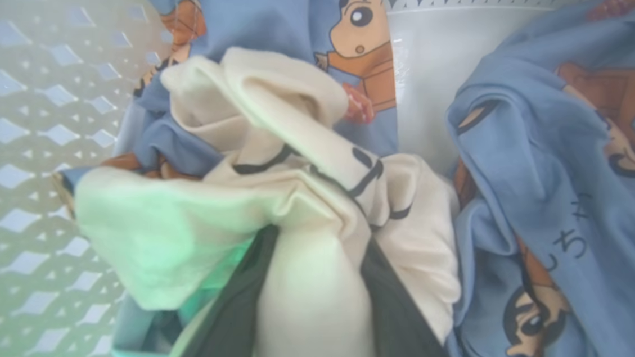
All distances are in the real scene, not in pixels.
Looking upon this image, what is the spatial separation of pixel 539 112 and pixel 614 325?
0.185 ft

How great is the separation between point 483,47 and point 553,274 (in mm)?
102

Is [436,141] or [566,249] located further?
[436,141]

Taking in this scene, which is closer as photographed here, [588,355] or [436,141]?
[588,355]

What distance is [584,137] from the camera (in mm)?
68

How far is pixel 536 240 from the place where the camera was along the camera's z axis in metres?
0.072

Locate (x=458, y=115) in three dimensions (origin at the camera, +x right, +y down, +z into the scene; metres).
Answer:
(0.039, -0.018, 0.077)

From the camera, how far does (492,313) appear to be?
0.250ft

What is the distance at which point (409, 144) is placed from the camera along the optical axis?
13.8 centimetres

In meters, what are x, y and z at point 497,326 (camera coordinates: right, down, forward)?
(0.050, 0.042, 0.074)

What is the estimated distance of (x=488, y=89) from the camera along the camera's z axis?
72 millimetres

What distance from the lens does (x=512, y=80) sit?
0.071m

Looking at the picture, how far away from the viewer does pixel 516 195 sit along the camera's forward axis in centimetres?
7.4

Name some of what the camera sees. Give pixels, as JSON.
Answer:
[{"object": "cream-white garment", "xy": [300, 171]}]

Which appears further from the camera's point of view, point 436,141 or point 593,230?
point 436,141

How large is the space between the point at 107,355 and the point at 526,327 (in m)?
0.161

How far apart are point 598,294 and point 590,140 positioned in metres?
0.039

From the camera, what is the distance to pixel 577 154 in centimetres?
7.0
